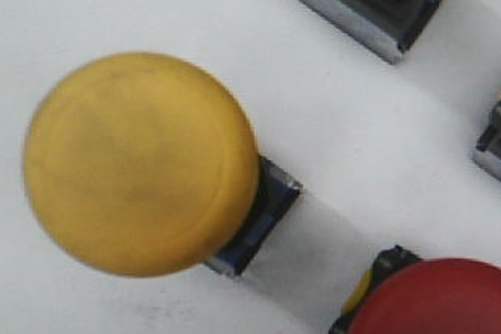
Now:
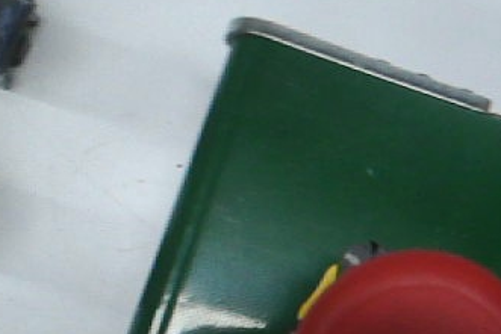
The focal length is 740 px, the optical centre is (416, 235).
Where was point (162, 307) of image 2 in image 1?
out of view
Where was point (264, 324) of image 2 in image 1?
out of view
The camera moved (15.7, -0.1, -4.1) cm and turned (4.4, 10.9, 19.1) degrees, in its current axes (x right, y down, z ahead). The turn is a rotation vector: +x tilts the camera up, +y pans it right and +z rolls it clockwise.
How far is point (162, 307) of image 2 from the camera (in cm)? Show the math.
Match in image 1: out of view, so can't triangulate
Estimated depth ~ 19.9 cm
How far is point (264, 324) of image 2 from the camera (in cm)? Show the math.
Match in image 1: out of view, so can't triangulate
Estimated depth ~ 20.3 cm
